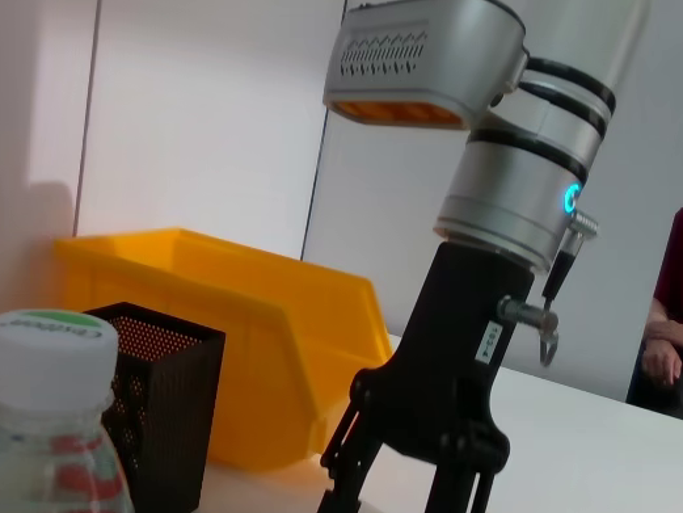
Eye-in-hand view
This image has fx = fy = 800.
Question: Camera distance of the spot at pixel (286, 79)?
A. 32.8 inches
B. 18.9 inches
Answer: A

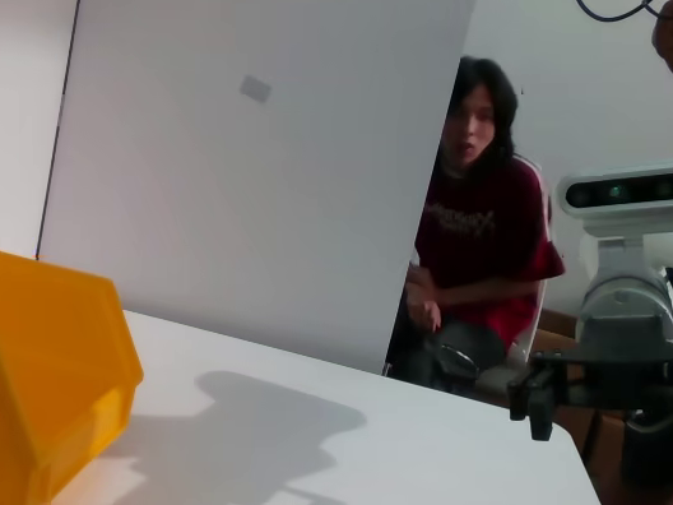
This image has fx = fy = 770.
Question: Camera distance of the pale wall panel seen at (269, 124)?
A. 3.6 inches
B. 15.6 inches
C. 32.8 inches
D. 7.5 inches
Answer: C

